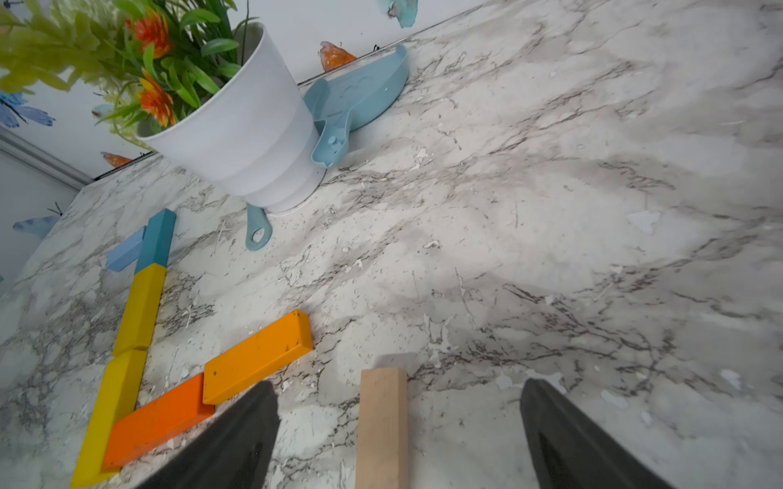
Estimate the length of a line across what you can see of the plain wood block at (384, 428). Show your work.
Physical size ~ 2.8 cm
Opposite edges: (357, 428), (408, 428)
Size in pixels = 408 - 357 = 51 px
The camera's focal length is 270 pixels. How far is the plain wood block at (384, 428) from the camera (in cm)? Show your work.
Depth = focal length * physical size / size in pixels = 270 * 2.8 / 51 = 14.8 cm
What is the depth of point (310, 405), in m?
0.182
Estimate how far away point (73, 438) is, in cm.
25.0
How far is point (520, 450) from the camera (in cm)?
13.3
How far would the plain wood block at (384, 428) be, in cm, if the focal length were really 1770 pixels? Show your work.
Depth = focal length * physical size / size in pixels = 1770 * 2.8 / 51 = 97.2 cm
